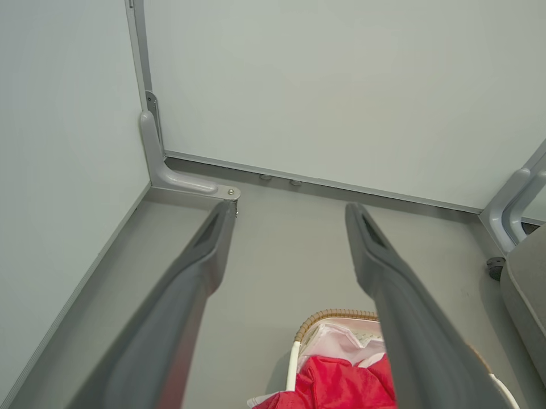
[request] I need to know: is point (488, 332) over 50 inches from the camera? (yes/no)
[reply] no
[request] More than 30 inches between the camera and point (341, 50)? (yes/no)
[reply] no
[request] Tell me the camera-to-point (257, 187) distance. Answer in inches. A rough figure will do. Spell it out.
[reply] thirty-two inches
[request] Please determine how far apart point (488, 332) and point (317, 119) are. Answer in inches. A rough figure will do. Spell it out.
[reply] twenty-four inches
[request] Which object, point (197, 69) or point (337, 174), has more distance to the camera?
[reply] point (337, 174)
